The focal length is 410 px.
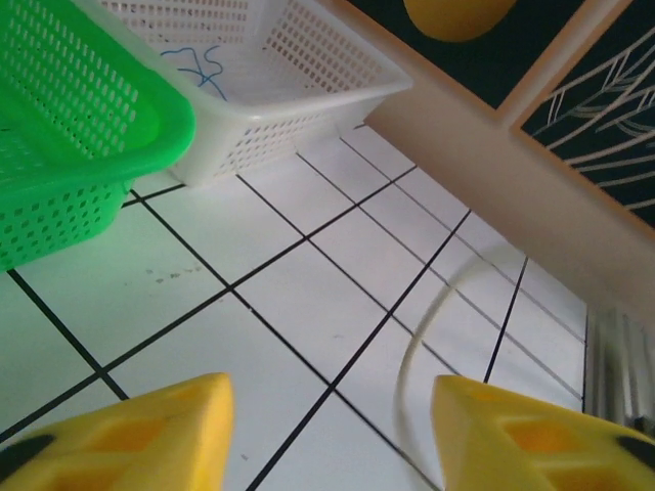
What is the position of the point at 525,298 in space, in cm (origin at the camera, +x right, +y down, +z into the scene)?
(23.8, 6.0, 47.9)

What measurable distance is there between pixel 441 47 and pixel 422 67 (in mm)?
37

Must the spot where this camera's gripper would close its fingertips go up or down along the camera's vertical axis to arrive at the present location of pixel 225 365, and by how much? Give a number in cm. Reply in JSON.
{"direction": "down", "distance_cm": 3.9}

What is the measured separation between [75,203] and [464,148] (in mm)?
543

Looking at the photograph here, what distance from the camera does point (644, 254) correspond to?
1.784 ft

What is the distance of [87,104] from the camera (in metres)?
0.274

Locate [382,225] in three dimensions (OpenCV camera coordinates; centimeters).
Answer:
(6.1, -2.4, 44.0)

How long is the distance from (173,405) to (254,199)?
0.307 meters

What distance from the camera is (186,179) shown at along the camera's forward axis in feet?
1.089

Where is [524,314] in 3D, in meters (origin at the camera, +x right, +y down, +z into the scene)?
(0.224, 0.075, 0.453)

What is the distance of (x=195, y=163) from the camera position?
31.0 cm

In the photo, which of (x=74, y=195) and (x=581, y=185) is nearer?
(x=74, y=195)

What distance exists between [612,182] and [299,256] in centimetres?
45.5

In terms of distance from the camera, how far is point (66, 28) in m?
0.264

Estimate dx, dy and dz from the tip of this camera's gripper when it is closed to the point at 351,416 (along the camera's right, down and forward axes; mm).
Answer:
(16, 78, 173)

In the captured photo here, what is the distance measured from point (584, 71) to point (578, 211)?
0.184 metres

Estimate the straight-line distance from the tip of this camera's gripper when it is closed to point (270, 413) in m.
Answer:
0.167

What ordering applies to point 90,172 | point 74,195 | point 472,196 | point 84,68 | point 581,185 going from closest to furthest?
point 90,172 < point 74,195 < point 84,68 < point 581,185 < point 472,196

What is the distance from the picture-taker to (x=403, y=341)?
33.7 cm

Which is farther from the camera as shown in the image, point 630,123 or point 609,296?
point 609,296

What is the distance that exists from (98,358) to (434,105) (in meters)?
0.561

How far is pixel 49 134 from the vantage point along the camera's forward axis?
0.293 m

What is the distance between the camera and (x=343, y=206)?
0.431 meters

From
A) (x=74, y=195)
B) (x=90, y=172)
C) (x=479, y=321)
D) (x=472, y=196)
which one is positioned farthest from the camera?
(x=472, y=196)

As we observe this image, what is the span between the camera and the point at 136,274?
0.265m

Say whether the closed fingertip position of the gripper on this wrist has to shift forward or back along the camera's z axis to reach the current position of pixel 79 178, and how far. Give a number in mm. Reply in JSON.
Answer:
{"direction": "forward", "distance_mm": 79}

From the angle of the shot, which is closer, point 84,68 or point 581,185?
point 84,68
